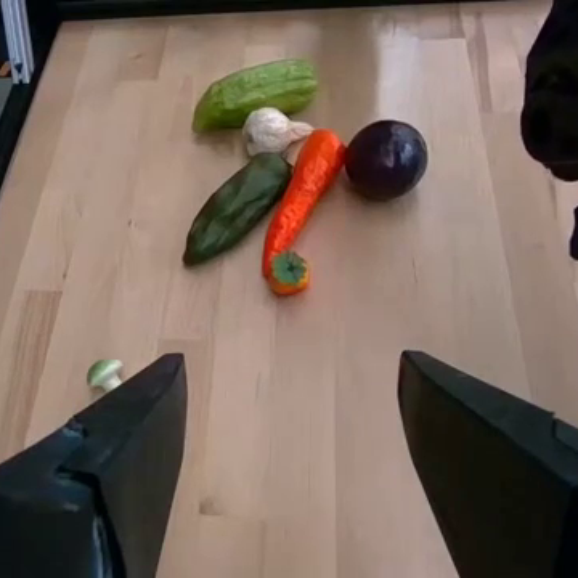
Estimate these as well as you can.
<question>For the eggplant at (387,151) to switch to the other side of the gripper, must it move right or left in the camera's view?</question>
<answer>Left</answer>
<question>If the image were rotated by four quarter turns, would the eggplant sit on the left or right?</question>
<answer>Right</answer>
